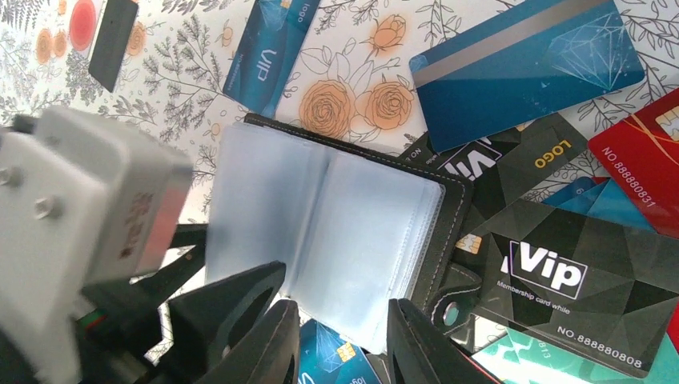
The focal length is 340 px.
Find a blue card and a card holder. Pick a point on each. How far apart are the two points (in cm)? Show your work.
Blue card: at (548, 56), depth ≈ 15.0 cm
Card holder: at (326, 208), depth ≈ 19.5 cm
Difference across the image ≈ 12.1 cm
Depth difference = 19.5 - 15.0 = 4.5 cm
Total distance = √(difference across the image² + depth difference²) = √(12.1² + 4.5²) = 12.9 cm
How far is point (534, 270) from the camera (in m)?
0.149
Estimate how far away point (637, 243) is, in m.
0.130
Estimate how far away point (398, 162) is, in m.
0.183
